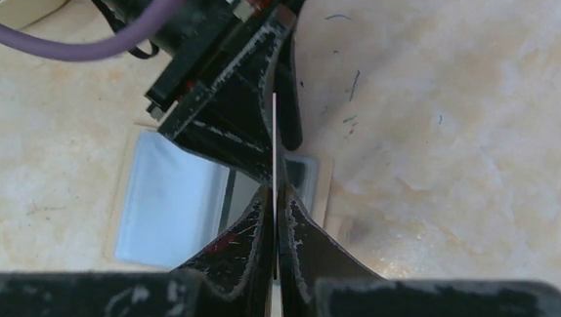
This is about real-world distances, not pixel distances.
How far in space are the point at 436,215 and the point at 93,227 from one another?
254 mm

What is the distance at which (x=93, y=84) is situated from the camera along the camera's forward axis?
1.107 ft

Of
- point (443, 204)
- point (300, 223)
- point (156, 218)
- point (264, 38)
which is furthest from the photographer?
point (156, 218)

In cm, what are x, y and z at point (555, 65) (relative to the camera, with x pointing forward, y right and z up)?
(29.4, 19.8, 6.7)

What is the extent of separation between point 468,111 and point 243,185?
0.558 ft

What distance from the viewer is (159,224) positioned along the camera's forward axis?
0.32 meters

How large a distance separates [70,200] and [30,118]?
0.08 m

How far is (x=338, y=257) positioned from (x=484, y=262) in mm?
246

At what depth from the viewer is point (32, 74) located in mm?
345

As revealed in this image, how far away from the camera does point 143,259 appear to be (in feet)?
1.05

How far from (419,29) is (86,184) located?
28.1cm

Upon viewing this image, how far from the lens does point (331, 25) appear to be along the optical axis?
12.46 inches

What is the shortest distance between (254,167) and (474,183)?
0.512ft

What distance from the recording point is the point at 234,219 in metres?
0.31

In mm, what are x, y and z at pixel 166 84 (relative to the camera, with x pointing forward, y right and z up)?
(224, -60, 40)

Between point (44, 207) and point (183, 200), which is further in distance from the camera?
point (44, 207)

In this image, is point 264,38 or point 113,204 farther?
point 113,204

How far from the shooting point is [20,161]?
0.34 metres

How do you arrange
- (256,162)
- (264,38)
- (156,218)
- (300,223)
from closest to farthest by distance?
(300,223) → (264,38) → (256,162) → (156,218)

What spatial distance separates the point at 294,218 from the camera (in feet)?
0.36

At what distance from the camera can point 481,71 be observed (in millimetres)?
300

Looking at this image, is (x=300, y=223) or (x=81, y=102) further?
(x=81, y=102)

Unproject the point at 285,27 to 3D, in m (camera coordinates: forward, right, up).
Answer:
(0.188, 0.002, 0.059)
